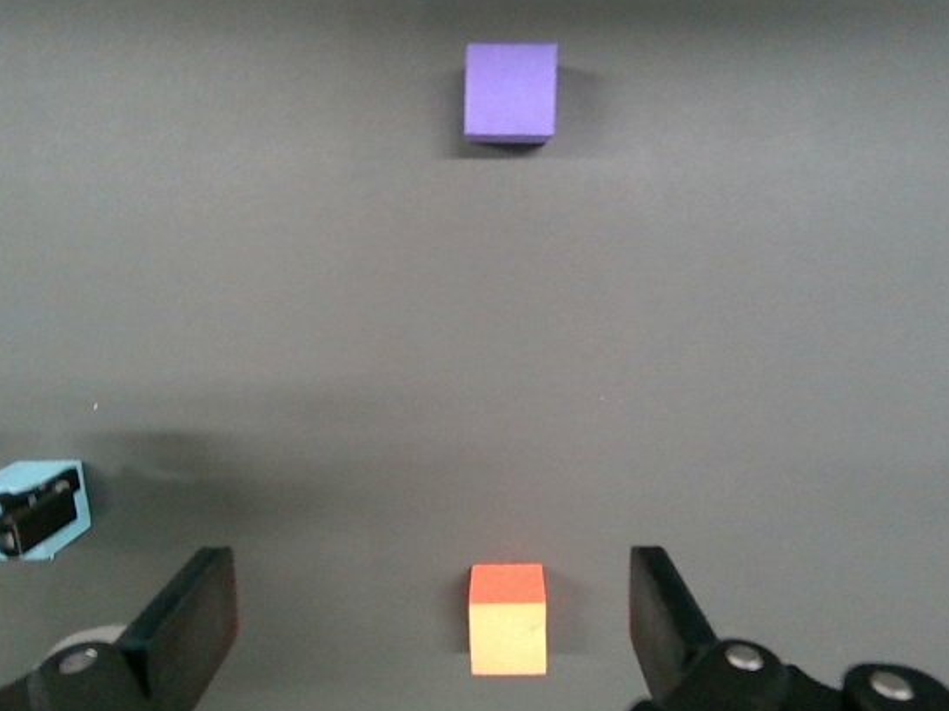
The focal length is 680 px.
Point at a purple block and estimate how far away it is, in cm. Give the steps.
Position in the image: (511, 77)
Edge pixels: (511, 44), (511, 143)
Size in the image = 143 − 44 = 99 px
Physical size ≈ 6.5 cm
Distance from the camera = focal length × physical size ÷ size in the image = 680 × 6.5 ÷ 99 = 44.6 cm
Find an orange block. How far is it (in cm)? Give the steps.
Position in the image: (506, 607)
Edge pixels: (470, 619), (544, 619)
Size in the image = 544 − 470 = 74 px
Physical size ≈ 5.9 cm
Distance from the camera = focal length × physical size ÷ size in the image = 680 × 5.9 ÷ 74 = 54.2 cm
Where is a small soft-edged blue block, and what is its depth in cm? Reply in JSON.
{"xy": [19, 477], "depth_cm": 54.3}
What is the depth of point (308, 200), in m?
0.54
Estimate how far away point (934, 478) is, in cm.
55.0
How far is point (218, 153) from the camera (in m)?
0.53
